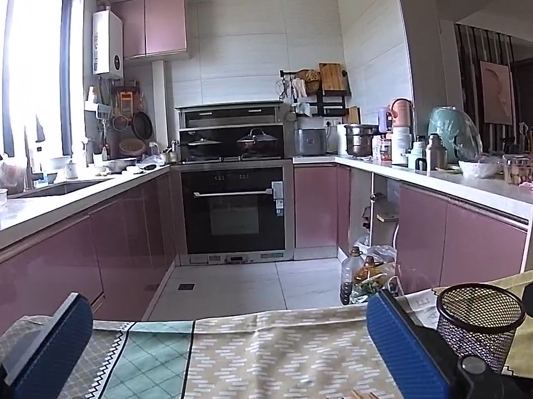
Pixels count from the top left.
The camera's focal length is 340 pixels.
(1) Please work out how wide the built-in oven at (233, 208) is. No need to be exact.
Solution: 3 ft
(2) If I'm looking through this camera, how far away is the built-in oven at (233, 208)? No need to be exact.
Solution: 8 ft
